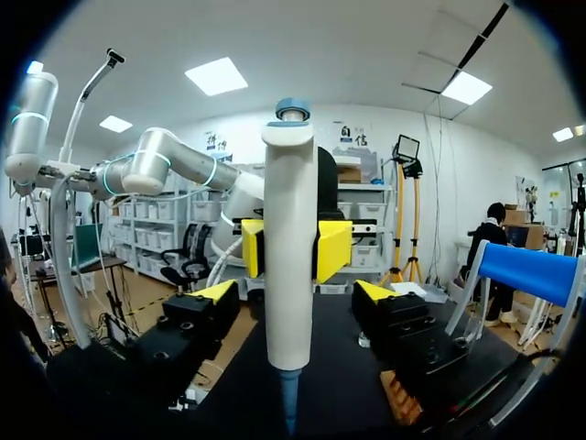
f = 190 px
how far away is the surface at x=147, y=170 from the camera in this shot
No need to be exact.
37 centimetres
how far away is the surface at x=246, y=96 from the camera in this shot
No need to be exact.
221 centimetres
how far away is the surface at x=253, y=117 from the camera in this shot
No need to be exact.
256 centimetres
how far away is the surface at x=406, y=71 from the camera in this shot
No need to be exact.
143 centimetres
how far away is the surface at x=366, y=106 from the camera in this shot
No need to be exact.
232 centimetres
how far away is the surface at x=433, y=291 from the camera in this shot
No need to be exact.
55 centimetres
